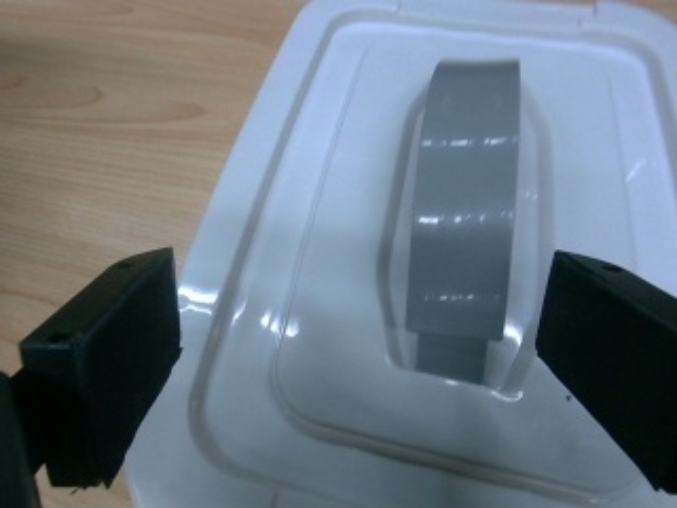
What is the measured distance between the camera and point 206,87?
0.656 feet

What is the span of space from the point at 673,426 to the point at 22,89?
0.253m

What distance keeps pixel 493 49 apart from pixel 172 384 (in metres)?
0.193

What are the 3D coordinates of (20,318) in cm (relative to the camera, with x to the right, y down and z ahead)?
(-10.4, 2.1, 14.4)

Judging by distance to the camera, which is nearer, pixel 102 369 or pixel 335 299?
pixel 102 369

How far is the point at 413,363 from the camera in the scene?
137mm

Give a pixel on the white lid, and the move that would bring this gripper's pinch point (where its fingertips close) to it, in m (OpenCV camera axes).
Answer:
(335, 310), offset (-0.004, 0.011, 0.033)

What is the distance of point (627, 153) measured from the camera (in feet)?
0.584

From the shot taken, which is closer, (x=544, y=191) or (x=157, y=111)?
(x=544, y=191)

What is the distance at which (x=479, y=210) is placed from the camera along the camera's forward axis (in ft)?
0.379

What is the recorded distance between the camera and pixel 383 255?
0.156 metres

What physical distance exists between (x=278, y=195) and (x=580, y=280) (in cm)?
11.0

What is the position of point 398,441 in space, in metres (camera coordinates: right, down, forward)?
(0.016, 0.051, 0.126)

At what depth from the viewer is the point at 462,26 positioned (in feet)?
0.719

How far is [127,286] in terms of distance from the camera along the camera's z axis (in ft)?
0.232

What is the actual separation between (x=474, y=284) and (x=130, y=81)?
0.177 meters

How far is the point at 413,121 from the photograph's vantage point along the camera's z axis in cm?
18.7

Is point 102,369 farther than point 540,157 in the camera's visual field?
No
